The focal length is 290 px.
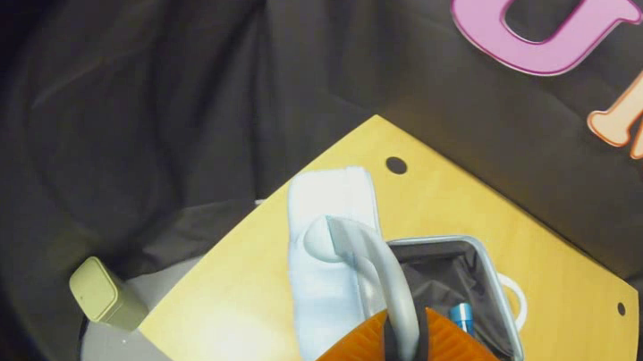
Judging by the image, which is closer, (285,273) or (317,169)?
(285,273)

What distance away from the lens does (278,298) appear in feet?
1.326

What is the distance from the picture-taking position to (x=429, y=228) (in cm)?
55.5

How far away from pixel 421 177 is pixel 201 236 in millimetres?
891

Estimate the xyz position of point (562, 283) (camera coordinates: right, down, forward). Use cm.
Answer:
(56.7, 29.1, 46.7)

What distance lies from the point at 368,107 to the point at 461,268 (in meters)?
0.528

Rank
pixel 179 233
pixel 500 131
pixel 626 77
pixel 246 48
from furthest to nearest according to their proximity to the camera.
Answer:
1. pixel 179 233
2. pixel 246 48
3. pixel 500 131
4. pixel 626 77

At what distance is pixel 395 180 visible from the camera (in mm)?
633

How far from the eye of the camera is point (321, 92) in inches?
31.50

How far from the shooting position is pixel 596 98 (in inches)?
11.89

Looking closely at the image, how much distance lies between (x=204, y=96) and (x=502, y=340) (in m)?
0.930

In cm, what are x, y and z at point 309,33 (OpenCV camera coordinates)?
(-5.7, -40.2, 62.0)

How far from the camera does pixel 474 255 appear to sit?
45.1cm

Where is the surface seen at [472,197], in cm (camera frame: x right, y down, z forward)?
(37.2, 4.5, 63.7)

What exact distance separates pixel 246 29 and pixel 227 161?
1.611ft

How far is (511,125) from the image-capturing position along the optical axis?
488mm

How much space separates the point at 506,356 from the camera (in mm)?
310

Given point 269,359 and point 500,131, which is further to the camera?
point 500,131

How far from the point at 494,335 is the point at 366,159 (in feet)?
1.659

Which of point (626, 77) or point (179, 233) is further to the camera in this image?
point (179, 233)

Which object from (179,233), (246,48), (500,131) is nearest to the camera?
(500,131)

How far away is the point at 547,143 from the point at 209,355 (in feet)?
2.459

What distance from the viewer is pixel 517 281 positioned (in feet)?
1.555
